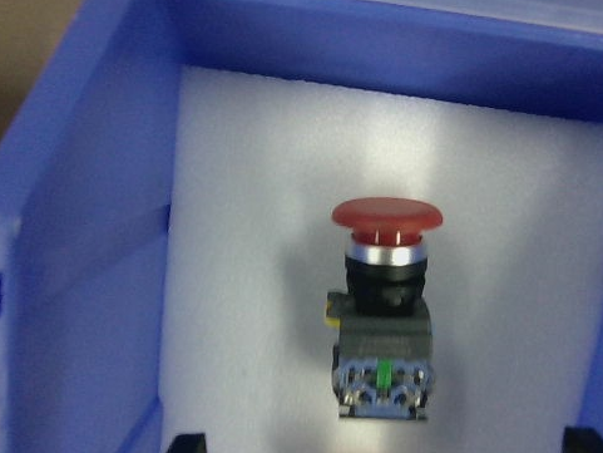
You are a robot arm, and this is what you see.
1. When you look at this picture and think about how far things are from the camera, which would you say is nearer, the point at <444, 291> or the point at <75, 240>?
The point at <75, 240>.
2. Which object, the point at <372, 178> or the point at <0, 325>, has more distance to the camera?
The point at <372, 178>.
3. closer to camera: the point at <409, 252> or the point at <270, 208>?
The point at <409, 252>.
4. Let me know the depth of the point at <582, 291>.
22.5 centimeters.
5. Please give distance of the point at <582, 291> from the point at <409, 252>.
8.2 centimeters.
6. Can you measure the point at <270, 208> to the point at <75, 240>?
9.2 centimeters.
